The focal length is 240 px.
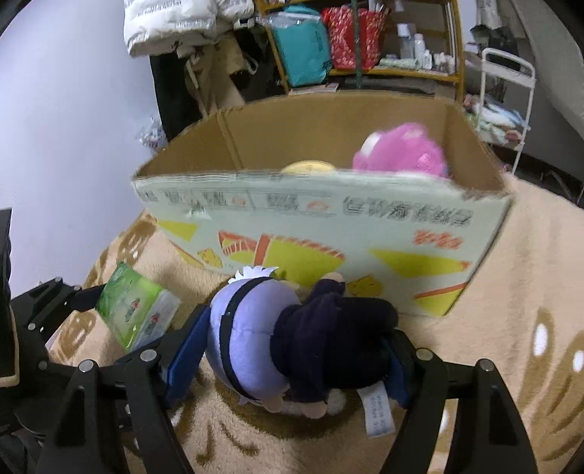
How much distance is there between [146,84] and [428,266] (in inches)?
49.26

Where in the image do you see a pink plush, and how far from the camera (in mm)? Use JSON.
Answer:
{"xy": [398, 151], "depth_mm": 113}

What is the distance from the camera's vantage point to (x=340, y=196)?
9.6 centimetres

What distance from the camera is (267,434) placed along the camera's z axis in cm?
12.4

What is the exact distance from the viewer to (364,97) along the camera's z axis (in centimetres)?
17.8

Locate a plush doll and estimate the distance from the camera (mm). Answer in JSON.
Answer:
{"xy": [283, 339], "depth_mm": 90}

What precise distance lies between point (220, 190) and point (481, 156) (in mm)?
145

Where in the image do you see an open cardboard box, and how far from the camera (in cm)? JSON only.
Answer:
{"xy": [326, 220], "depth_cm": 11.0}

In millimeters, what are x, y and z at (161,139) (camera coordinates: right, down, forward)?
(-564, -434, 861)

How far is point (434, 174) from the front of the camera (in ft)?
0.355

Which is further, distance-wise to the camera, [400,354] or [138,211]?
[138,211]

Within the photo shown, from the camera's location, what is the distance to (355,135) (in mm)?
209

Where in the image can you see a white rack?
(510, 78)

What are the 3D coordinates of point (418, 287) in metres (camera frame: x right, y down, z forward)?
(0.075, 0.029, 0.123)

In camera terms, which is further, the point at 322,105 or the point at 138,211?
the point at 138,211

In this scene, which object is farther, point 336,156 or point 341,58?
point 341,58

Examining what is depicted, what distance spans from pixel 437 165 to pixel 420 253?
51 mm

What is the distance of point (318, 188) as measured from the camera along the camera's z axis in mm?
96

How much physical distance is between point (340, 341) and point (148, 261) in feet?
0.912

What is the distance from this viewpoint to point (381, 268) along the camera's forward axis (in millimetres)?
123

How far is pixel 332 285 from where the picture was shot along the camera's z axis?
107 millimetres
